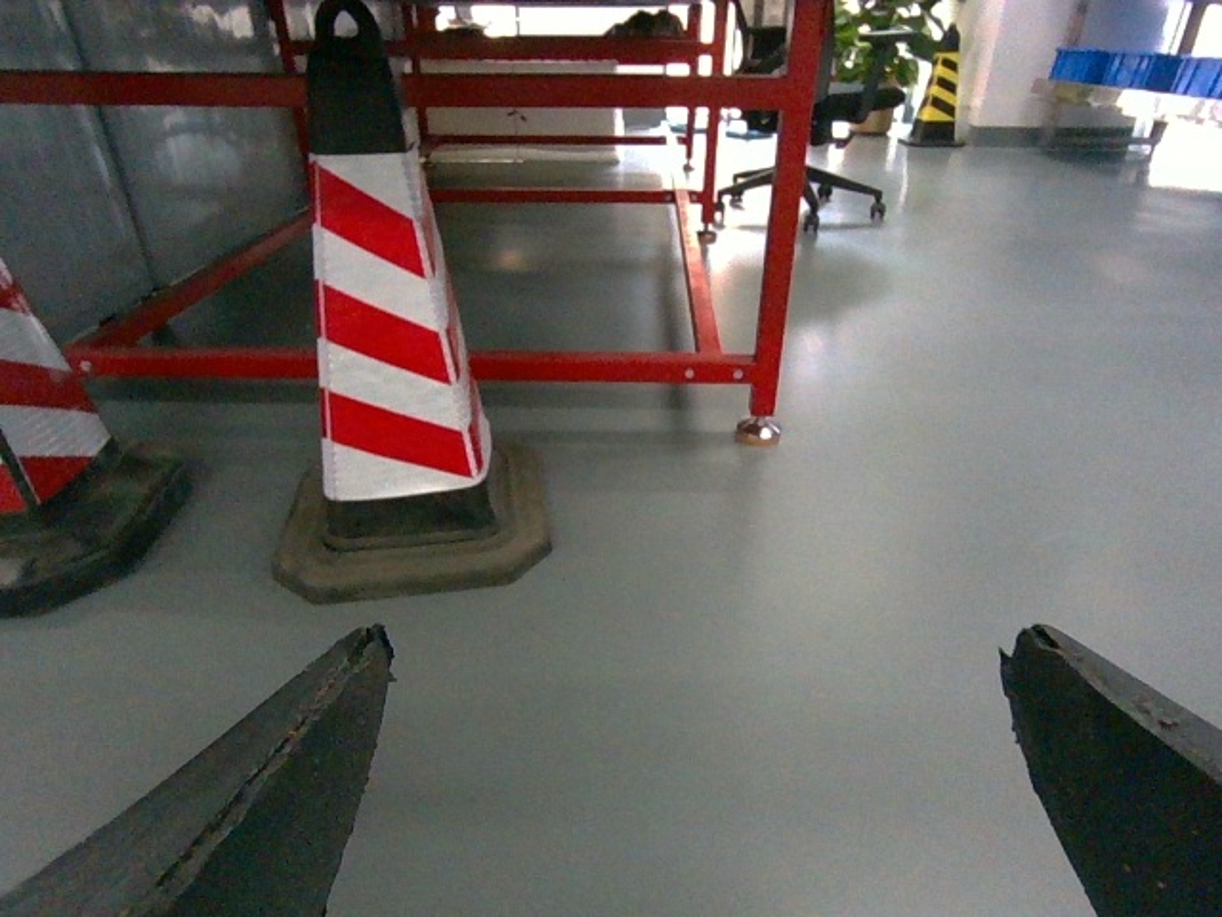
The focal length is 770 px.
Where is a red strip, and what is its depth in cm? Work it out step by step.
Pixel: (346, 211)
Edge pixels: (356, 244), (380, 202)
Size in pixels = sqrt((380 - 356)^2 + (244 - 202)^2) = 48 px
True size: about 5.5 cm
Depth = focal length * true size / size in pixels = 770 * 5.5 / 48 = 88.2 cm
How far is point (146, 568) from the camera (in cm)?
104.7
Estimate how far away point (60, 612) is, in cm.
96.6
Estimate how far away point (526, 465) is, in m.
1.233
